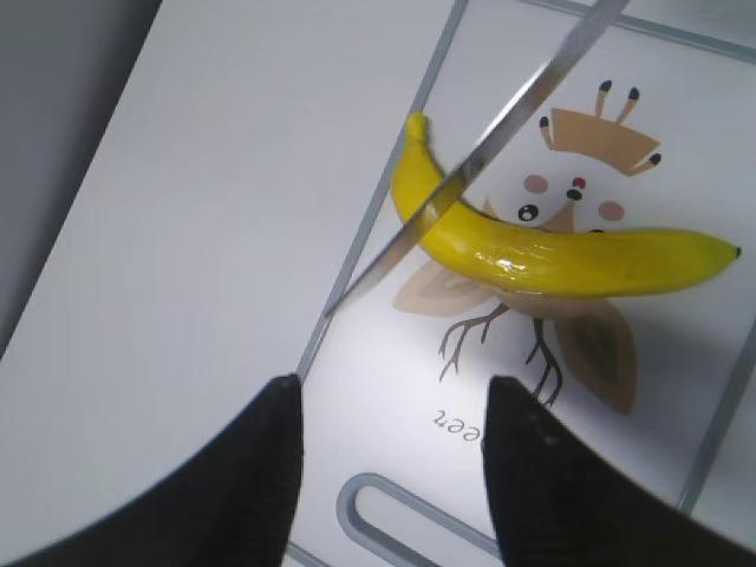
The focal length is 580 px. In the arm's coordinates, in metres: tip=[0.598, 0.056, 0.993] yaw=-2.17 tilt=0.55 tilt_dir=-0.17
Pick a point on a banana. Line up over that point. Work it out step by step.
Banana: at (508, 256)
Going straight down, the gripper lands at: (480, 372)
Offset right in the picture ~ 0.018 m
Offset up in the picture ~ 0.061 m
Picture right, in the arm's axes = (cos(yaw), sin(yaw)) = (cos(-2.17), sin(-2.17)) = (-0.564, -0.826)
Picture up, in the arm's axes = (-sin(yaw), cos(yaw)) = (0.826, -0.564)
Move = offset right * picture right + offset up * picture up = 0.018 * (-0.564, -0.826) + 0.061 * (0.826, -0.564) = (0.040, -0.049) m
Goal = tip + move = (0.598, 0.056) + (0.040, -0.049) = (0.638, 0.007) m
Length of the move = sqrt(0.040**2 + (-0.049)**2) = 0.063 m
Lined up before moving (within 0.02 m)? 0.063 >= 0.02, so no
